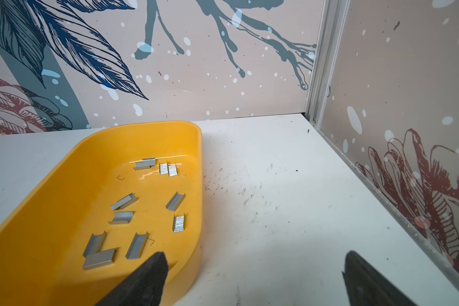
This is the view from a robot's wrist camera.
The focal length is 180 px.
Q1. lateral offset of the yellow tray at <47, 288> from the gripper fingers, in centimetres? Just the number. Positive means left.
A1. +18.9

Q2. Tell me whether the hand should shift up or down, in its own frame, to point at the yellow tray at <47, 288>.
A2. down

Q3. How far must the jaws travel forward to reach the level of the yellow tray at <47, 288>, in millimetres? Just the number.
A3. 36

